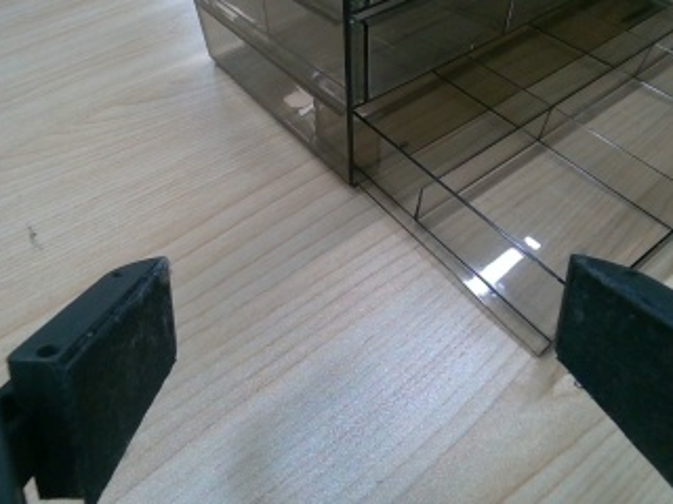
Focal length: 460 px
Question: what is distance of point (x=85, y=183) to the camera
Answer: 8.0 inches.

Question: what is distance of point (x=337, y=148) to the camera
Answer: 7.1 inches.

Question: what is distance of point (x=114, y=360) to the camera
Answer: 2.8 inches.

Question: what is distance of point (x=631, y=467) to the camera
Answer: 5.1 inches.

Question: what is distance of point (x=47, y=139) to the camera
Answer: 8.7 inches.

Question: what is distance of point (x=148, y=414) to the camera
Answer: 5.5 inches.

